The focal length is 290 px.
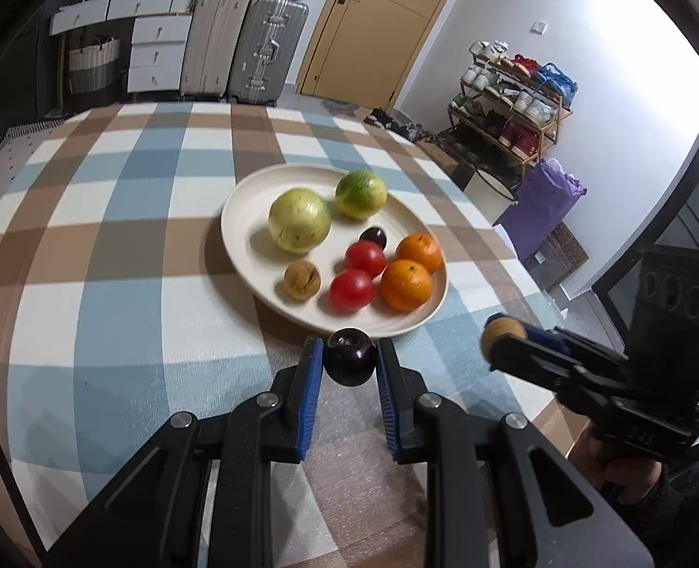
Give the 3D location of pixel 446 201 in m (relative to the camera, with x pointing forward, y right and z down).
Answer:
(0.417, 0.153, -0.128)

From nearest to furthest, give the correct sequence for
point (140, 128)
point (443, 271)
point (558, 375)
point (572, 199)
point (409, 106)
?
point (558, 375) < point (443, 271) < point (140, 128) < point (572, 199) < point (409, 106)

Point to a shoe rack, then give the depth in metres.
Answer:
(510, 110), 1.151 metres

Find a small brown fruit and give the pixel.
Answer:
(301, 280)

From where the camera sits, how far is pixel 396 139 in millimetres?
532

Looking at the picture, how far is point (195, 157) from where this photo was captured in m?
0.27

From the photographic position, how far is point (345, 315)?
0.21 m

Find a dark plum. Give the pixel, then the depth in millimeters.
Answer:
(350, 355), 119 millimeters

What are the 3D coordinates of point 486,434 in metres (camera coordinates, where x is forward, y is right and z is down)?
(0.070, 0.041, 0.046)

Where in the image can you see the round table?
(101, 240)

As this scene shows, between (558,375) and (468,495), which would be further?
(558,375)

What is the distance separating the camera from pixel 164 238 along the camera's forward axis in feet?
0.63

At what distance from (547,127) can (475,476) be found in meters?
1.64

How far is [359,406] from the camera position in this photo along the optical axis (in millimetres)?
170

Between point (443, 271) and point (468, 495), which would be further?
point (443, 271)

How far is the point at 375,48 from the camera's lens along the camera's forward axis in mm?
1803

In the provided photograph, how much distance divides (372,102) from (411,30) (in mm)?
828

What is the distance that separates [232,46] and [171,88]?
439mm

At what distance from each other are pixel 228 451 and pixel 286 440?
0.68 inches

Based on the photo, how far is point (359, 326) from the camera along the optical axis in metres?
0.20

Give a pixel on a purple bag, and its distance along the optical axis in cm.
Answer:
(540,208), 112.9 cm

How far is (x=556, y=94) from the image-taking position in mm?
895

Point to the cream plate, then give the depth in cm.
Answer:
[246, 212], 22.6 cm
